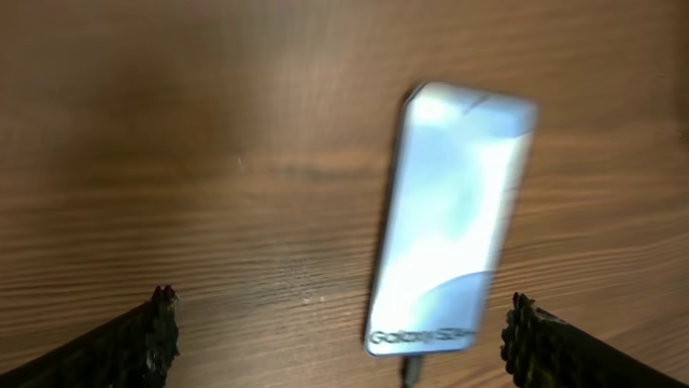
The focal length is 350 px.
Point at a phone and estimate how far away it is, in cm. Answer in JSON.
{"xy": [467, 125], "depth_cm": 19.1}
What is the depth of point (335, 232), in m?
0.19
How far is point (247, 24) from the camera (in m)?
0.16
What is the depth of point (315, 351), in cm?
20.8
